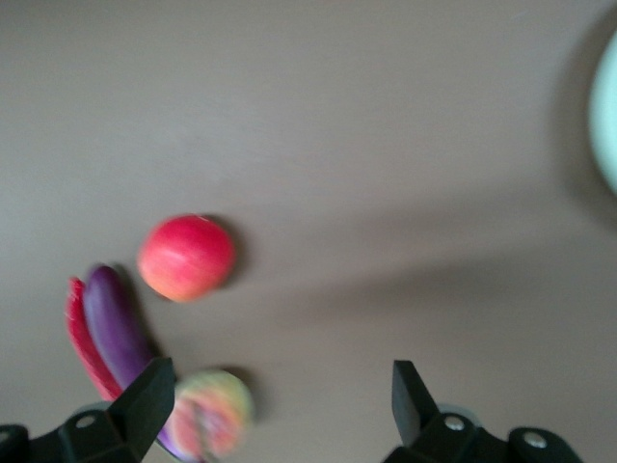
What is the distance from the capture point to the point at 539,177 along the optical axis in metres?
0.329

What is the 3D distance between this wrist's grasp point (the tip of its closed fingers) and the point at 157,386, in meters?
0.054

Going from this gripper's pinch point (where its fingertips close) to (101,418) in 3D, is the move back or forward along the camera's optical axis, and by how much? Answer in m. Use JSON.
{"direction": "back", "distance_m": 0.055}

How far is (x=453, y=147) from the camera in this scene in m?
0.333

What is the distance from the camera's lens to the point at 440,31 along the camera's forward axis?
0.321 meters

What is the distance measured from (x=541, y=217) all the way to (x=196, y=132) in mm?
329

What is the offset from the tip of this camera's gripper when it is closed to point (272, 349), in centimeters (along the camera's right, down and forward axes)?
(-2.9, 5.9, 21.6)

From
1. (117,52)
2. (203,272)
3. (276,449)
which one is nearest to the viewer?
(203,272)

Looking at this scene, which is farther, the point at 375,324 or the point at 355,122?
the point at 375,324

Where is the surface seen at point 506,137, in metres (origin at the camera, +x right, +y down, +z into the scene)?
(0.173, -0.084, 0.327)

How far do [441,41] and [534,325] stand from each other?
0.272 metres

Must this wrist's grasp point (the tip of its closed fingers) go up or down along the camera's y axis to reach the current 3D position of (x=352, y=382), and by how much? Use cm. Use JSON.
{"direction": "down", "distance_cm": 9.1}

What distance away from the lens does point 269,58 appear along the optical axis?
33.9 cm

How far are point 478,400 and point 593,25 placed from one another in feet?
1.140

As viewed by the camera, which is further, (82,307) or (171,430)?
(82,307)

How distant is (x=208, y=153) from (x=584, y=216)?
1.144 ft

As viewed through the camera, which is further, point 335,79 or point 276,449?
point 276,449

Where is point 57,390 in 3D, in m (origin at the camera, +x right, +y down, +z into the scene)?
(-0.285, 0.177, 0.415)

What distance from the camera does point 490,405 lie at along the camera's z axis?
361 millimetres

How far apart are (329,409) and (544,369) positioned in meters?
0.211

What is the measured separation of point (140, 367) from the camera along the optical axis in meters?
0.364

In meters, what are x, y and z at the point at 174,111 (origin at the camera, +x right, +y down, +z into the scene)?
(-0.131, -0.116, 0.355)

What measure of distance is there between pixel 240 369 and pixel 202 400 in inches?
1.93

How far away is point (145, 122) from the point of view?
0.361 meters

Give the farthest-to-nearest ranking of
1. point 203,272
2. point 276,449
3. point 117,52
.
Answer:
point 276,449
point 117,52
point 203,272

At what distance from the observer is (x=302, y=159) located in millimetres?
349

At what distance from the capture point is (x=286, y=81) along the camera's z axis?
340mm
